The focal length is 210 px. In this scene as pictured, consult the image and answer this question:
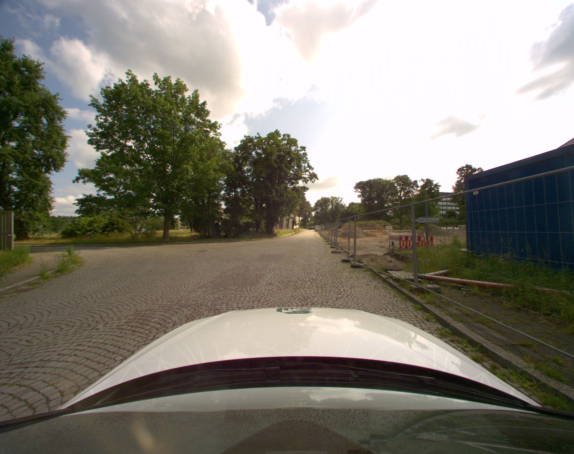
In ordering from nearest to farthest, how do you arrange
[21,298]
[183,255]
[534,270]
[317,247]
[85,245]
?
[534,270] < [21,298] < [183,255] < [317,247] < [85,245]

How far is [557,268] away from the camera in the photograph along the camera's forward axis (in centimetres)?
410

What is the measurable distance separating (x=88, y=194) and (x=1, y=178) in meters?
13.7

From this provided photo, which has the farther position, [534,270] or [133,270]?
[133,270]

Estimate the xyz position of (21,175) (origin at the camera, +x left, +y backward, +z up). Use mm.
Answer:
(35621, -28397, 6550)

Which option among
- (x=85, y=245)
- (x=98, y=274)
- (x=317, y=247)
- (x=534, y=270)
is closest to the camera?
(x=534, y=270)

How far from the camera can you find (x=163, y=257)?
40.0ft

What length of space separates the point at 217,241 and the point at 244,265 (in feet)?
63.9

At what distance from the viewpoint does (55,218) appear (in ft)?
112

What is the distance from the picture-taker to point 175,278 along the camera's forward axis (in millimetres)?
6738

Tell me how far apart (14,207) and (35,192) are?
3190 mm

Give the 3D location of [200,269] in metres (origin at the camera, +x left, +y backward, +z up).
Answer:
(3.44, -8.18, -1.62)

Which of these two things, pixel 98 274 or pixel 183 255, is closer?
pixel 98 274

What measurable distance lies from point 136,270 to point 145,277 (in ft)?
6.90

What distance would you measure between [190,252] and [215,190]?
50.5 ft

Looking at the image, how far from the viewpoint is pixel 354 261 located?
28.8 feet

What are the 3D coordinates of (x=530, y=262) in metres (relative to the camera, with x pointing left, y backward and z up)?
(-5.63, -5.06, -0.85)

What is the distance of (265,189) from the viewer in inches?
1303

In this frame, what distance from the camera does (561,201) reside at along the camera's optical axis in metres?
4.70

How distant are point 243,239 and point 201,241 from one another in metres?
5.91

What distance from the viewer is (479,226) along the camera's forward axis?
6.98m

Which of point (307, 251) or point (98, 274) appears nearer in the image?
point (98, 274)

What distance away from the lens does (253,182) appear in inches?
1221
